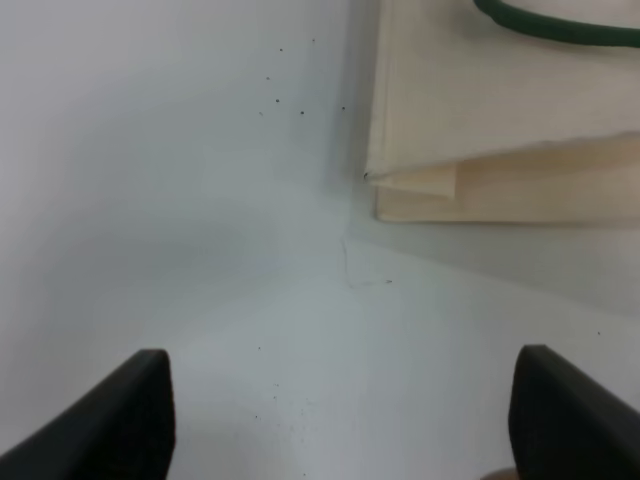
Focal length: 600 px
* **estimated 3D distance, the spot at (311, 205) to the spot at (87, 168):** 167 mm
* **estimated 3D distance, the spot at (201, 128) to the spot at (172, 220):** 86 mm
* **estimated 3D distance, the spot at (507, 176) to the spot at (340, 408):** 200 mm
